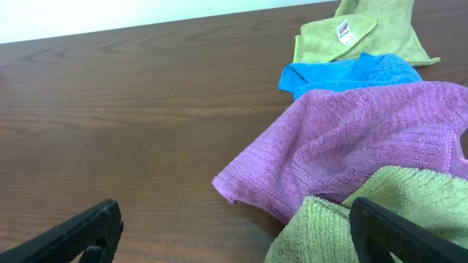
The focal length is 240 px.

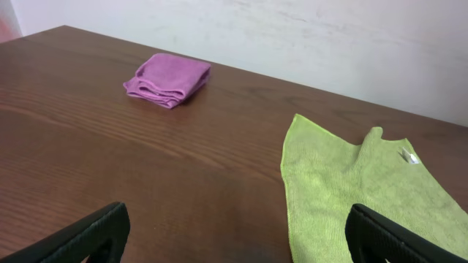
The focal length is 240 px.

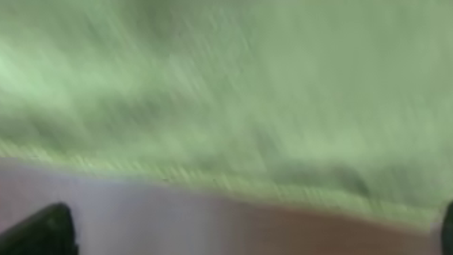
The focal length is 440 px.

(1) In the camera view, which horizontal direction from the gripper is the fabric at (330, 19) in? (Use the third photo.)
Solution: right
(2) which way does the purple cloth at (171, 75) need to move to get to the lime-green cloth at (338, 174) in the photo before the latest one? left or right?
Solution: right
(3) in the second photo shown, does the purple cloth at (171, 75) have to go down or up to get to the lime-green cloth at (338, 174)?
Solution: down
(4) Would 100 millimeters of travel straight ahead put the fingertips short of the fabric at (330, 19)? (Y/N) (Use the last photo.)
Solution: N
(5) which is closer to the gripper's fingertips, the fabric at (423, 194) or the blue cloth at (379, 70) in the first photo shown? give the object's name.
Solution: the fabric
